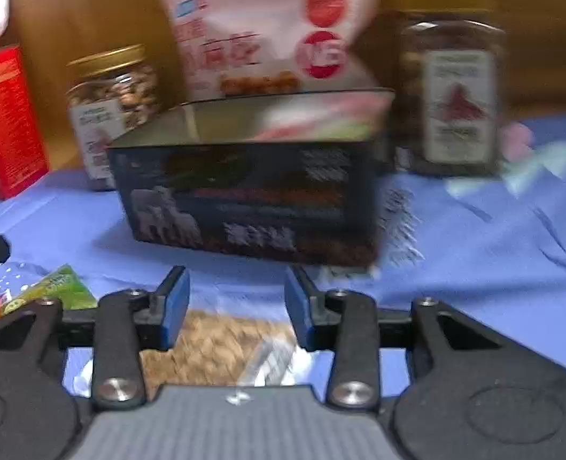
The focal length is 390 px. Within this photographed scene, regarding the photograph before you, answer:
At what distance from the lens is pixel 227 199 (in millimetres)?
257

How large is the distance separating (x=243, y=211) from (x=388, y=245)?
0.099 m

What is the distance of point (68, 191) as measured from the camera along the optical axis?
42.6cm

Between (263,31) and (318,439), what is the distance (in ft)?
1.141

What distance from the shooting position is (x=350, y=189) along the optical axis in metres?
0.222

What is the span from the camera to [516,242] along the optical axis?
8.76 inches

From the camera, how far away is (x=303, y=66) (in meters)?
0.327

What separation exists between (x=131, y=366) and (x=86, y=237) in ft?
0.989

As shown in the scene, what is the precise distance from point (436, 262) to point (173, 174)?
7.07 inches

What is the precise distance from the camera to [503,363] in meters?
0.064

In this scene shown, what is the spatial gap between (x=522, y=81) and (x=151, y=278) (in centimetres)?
41.6

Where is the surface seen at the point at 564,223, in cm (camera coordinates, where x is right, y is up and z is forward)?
(19.7, -0.3, 22.7)

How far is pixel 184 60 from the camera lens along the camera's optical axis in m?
0.379

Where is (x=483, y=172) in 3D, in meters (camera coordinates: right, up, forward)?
(0.179, 0.045, 0.320)

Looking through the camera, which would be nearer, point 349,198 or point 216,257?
point 349,198

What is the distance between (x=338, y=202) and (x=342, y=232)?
0.020 m

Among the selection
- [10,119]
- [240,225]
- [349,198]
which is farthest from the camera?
[10,119]

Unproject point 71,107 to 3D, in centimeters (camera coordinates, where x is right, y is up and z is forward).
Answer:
(-23.1, 13.1, 37.9)

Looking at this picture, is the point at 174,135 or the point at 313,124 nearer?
the point at 313,124

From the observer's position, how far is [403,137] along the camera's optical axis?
1.126 feet

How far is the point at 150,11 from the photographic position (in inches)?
15.71

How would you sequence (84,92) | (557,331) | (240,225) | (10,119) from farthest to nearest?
(10,119) > (84,92) > (240,225) > (557,331)

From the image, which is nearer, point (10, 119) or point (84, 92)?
point (84, 92)
